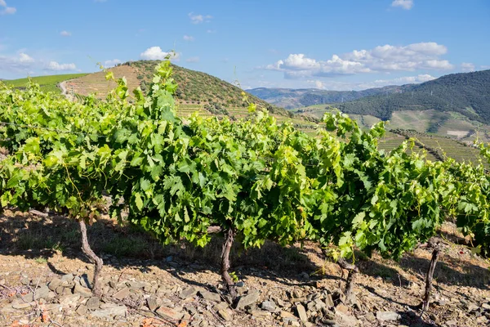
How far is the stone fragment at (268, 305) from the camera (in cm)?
521.7
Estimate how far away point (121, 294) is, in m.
5.166
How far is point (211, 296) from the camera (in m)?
5.402
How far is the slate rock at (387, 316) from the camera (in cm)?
548.4
